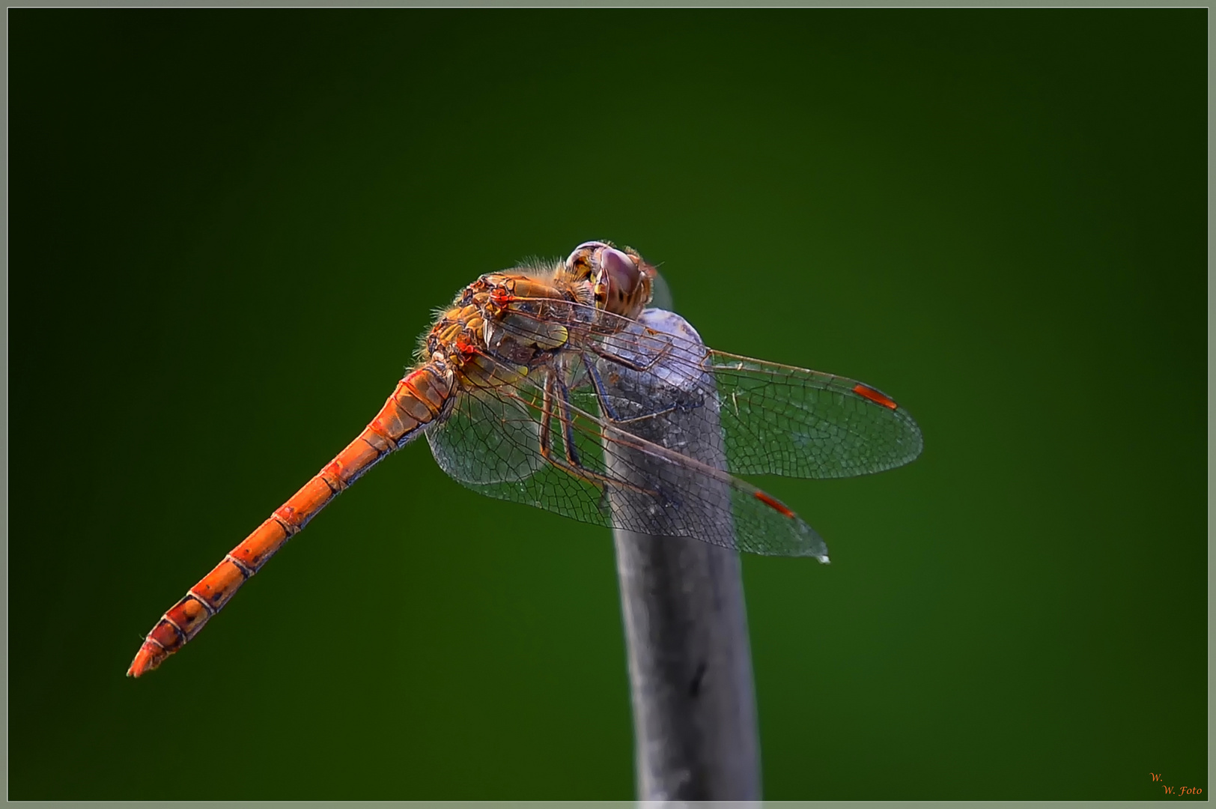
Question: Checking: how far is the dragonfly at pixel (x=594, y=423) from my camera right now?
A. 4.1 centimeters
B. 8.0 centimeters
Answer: B.

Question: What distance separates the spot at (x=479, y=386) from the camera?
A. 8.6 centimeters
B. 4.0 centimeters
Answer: A.

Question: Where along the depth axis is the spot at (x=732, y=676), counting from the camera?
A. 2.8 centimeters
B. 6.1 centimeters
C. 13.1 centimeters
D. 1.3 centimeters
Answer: B.

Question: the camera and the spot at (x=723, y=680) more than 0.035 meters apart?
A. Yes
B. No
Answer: A.

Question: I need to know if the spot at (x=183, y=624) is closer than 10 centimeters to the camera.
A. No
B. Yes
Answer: B.

